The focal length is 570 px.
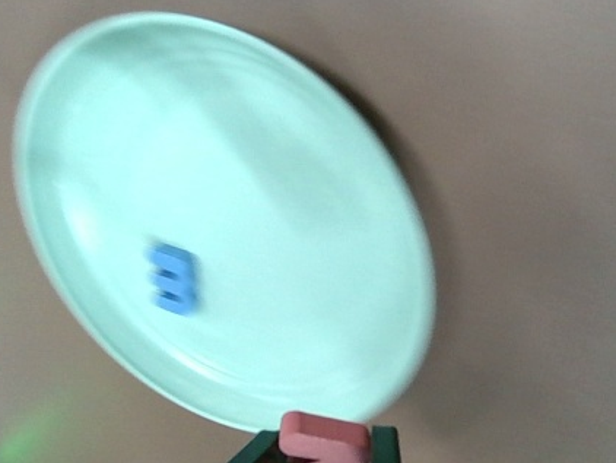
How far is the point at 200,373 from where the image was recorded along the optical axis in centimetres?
31.0

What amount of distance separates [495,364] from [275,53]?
15.7cm

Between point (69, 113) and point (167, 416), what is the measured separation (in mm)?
198

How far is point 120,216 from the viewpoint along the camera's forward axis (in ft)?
0.958

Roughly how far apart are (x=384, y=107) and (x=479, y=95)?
3.5 cm

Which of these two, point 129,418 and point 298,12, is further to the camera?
point 129,418

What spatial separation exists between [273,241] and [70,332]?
17.7 cm

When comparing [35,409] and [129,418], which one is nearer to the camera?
[129,418]

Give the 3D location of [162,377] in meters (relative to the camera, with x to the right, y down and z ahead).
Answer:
(-0.078, 0.079, 0.308)

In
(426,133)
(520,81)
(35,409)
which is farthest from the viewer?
(35,409)

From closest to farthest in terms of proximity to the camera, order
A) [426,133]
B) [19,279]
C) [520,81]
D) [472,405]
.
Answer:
1. [520,81]
2. [426,133]
3. [472,405]
4. [19,279]

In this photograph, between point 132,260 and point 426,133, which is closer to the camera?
point 426,133

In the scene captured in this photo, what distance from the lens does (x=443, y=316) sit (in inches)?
9.47

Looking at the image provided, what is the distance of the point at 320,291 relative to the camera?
26.1 cm

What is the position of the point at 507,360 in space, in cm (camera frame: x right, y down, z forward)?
(8.6, 5.6, 23.7)

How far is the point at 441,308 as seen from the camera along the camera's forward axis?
0.785ft

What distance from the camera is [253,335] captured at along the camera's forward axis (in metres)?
0.293

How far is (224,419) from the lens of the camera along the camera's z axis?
0.295 metres

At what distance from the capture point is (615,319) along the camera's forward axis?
8.18 inches

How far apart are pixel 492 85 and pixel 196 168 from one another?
0.439ft

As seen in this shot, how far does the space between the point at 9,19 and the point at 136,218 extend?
0.337ft

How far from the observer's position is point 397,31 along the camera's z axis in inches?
7.78

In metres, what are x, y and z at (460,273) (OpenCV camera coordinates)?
(0.063, 0.017, 0.228)
